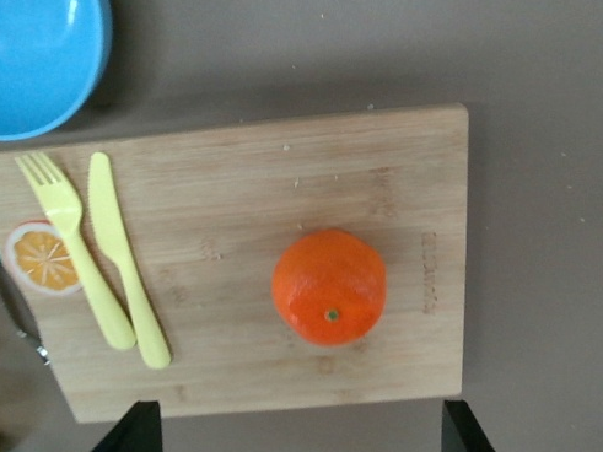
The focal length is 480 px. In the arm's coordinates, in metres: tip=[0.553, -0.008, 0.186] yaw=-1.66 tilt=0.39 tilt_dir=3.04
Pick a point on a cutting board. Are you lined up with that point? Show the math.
Cutting board: at (215, 200)
Spot straight below the gripper: (317, 204)
Offset right in the picture ≈ -0.069 m
Offset up in the picture ≈ 0.004 m
Picture right, in the arm's axes = (cos(yaw), sin(yaw)) = (cos(-1.66), sin(-1.66)) = (-0.089, -0.996)
Picture up, in the arm's axes = (-sin(yaw), cos(yaw)) = (0.996, -0.089)
Move = offset right * picture right + offset up * picture up = -0.069 * (-0.089, -0.996) + 0.004 * (0.996, -0.089) = (0.010, 0.068) m
Target = tip + move = (0.553, -0.008) + (0.010, 0.068) = (0.563, 0.060) m
Length of the move = sqrt(0.010^2 + 0.068^2) = 0.069 m
Lined up (within 0.02 m)? 0.069 >= 0.02, so no
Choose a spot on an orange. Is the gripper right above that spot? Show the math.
Orange: at (330, 274)
Spot straight below the gripper: (317, 204)
Offset right in the picture ≈ 0.009 m
Offset up in the picture ≈ -0.023 m
Picture right, in the arm's axes = (cos(yaw), sin(yaw)) = (cos(-1.66), sin(-1.66)) = (-0.089, -0.996)
Picture up, in the arm's axes = (-sin(yaw), cos(yaw)) = (0.996, -0.089)
Move = offset right * picture right + offset up * picture up = 0.009 * (-0.089, -0.996) + (-0.023) * (0.996, -0.089) = (-0.024, -0.007) m
Target = tip + move = (0.553, -0.008) + (-0.024, -0.007) = (0.529, -0.015) m
Length of the move = sqrt((-0.024)^2 + (-0.007)^2) = 0.025 m
Lined up (within 0.02 m)? 0.025 >= 0.02, so no
